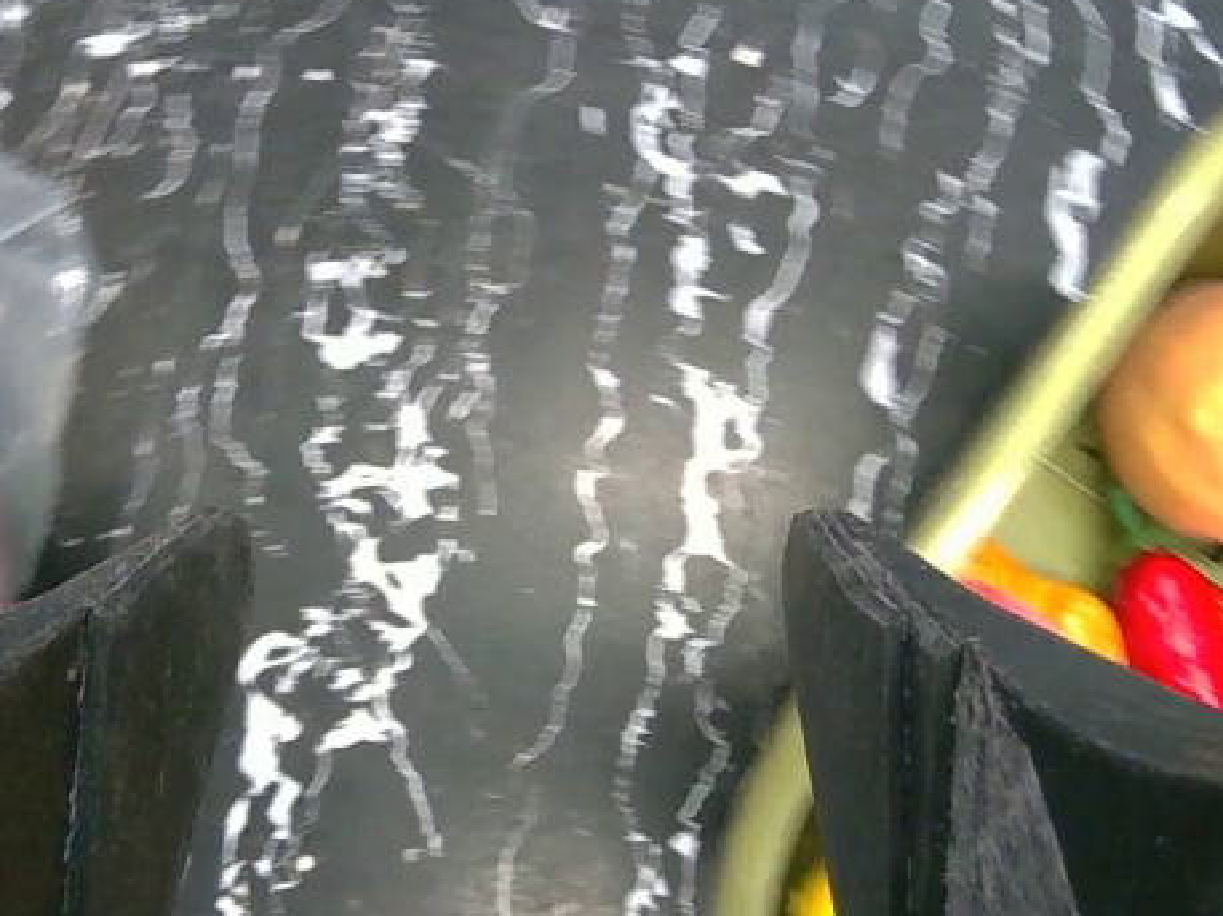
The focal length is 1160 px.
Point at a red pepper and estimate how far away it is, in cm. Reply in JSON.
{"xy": [1170, 599], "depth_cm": 32.2}
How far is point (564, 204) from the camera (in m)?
0.406
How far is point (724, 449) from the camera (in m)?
0.388
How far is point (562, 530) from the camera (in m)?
0.387
